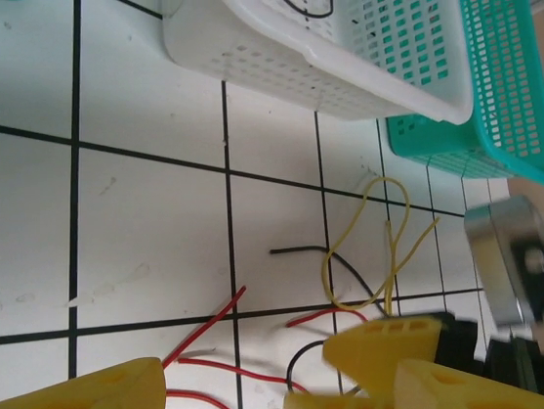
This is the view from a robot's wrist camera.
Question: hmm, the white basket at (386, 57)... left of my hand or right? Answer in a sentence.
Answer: In this image, the white basket at (386, 57) sits on the gripper's right.

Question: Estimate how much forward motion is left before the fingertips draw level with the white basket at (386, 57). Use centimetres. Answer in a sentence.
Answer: The axial distance from the jaws to the white basket at (386, 57) is 32.5 cm.

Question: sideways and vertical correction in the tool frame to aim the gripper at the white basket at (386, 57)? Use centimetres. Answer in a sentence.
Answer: The sideways and vertical offset from the gripper's axis to the white basket at (386, 57) is 10.2 cm right and 6.2 cm up.

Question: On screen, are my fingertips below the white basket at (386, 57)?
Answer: Yes.

